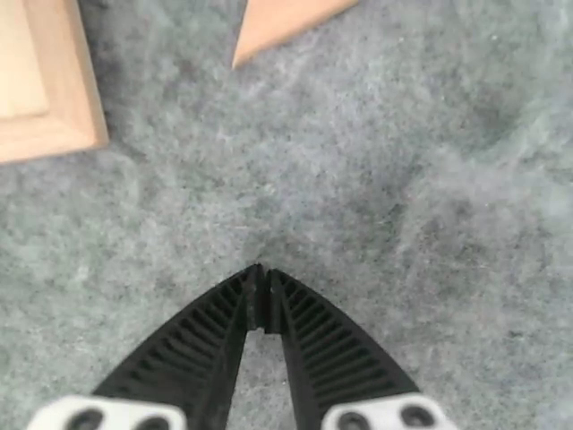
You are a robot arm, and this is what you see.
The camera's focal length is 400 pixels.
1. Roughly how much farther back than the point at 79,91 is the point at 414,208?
0.02 metres
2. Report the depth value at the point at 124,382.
0.08 metres
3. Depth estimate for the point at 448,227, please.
0.13 metres
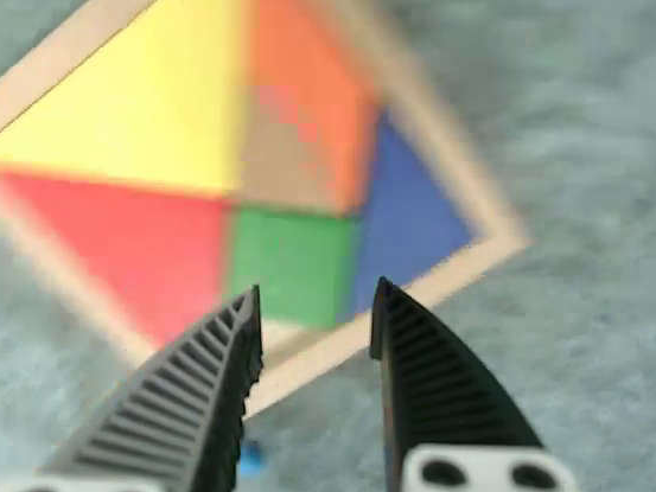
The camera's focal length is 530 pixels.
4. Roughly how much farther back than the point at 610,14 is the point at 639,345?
0.03 metres
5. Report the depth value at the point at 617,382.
0.18 metres
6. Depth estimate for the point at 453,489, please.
0.07 metres
